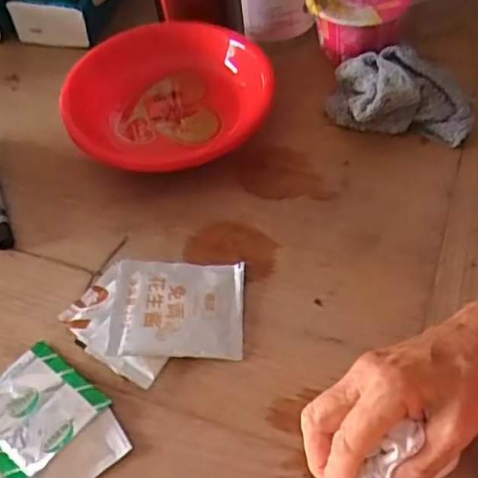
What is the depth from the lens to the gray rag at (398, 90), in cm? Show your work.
Edges: (327, 96), (473, 123)
Physical size across the line of sight ~ 13.6 cm
Size in pixels = sqrt((473 - 327)**2 + (123 - 96)**2) = 148 px
Focal length ~ 620 px
Distance from the camera = focal length * physical size / size in pixels = 620 * 13.6 / 148 = 57.0 cm
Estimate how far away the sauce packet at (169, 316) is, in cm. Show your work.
Edges: (112, 313), (243, 313)
Physical size across the line of sight ~ 9.8 cm
Size in pixels = 243 - 112 = 131 px
Distance from the camera = focal length * physical size / size in pixels = 620 * 9.8 / 131 = 46.4 cm
